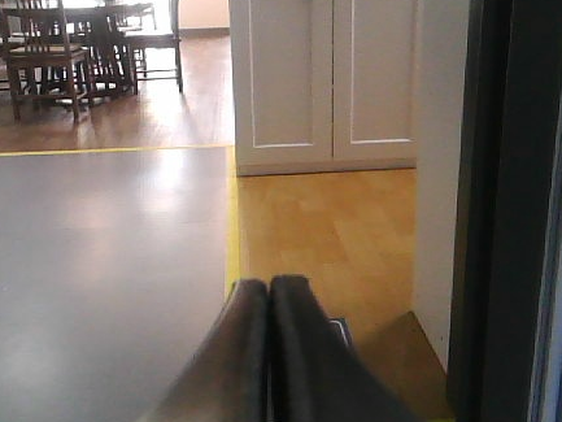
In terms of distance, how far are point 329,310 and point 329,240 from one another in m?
0.401

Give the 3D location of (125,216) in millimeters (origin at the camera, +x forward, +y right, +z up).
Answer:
(2352, -578, -22)

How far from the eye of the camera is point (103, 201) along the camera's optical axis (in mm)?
2483

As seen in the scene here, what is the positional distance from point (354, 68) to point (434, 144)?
1162mm

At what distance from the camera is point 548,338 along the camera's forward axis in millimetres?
422

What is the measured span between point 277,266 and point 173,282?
12.49 inches

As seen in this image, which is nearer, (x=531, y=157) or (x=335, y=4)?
(x=531, y=157)

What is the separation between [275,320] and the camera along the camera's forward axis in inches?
3.85

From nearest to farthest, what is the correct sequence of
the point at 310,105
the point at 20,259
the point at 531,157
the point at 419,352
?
the point at 531,157 → the point at 419,352 → the point at 20,259 → the point at 310,105

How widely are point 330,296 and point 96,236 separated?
2.900ft

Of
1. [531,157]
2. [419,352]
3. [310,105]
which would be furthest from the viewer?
[310,105]

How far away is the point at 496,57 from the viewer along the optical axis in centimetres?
41.6

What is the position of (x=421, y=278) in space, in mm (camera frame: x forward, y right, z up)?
(1632, 355, -171)

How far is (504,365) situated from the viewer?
449 millimetres

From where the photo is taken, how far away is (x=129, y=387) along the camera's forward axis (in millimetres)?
1482

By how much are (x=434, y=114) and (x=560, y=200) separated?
1094mm

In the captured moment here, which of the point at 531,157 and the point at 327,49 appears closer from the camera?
the point at 531,157

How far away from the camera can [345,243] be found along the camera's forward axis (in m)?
2.089

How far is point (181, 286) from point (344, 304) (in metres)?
0.480

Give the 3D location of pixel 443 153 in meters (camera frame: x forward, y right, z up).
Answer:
(1.396, 0.357, 0.125)

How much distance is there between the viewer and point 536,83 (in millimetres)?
382

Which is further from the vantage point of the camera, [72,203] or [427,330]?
[72,203]

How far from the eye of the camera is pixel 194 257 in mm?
2031
